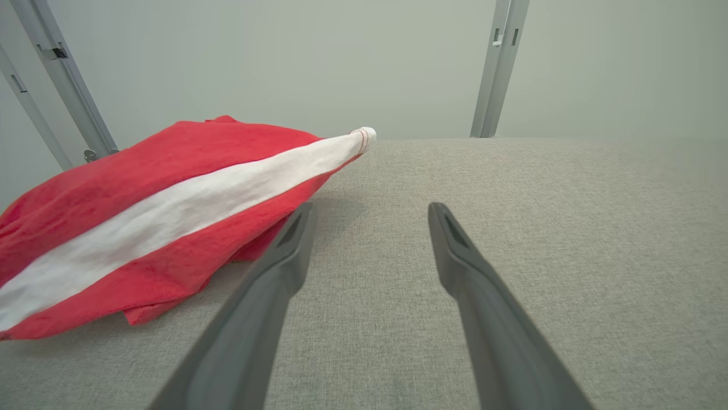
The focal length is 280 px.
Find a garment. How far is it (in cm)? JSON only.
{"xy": [122, 232], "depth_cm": 17.1}
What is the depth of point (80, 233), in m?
0.171
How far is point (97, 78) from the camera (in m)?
0.643
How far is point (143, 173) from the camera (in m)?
0.171
